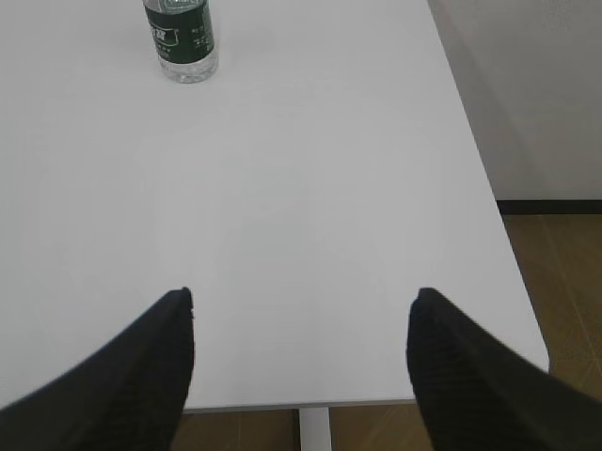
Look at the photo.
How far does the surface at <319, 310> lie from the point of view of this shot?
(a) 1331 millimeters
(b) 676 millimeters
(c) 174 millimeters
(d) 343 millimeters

d

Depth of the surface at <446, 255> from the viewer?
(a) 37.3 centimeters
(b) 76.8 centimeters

a

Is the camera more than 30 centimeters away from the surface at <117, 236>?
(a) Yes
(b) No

a

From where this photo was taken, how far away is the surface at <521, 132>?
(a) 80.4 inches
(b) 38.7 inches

b

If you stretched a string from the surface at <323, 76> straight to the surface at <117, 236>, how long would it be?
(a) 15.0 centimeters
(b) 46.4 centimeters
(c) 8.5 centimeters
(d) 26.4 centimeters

d

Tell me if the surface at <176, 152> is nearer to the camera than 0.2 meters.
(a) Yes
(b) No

b

